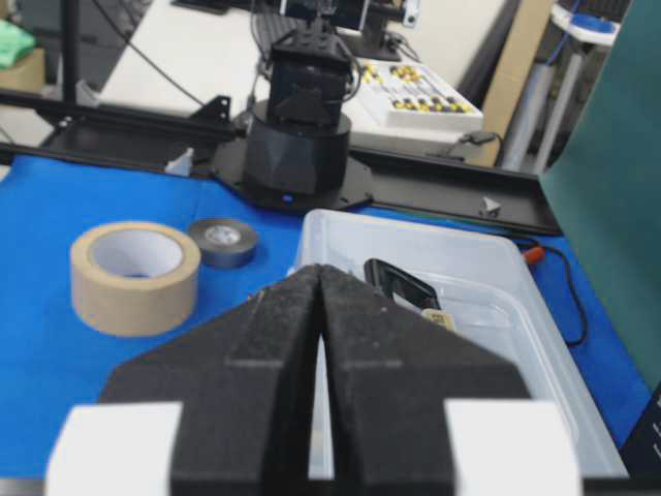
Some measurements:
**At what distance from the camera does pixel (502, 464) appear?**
approximately 8 cm

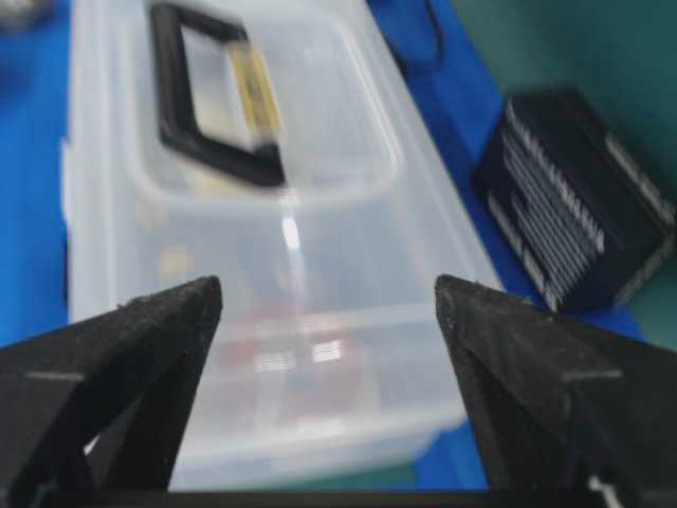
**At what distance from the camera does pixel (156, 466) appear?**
approximately 13 cm

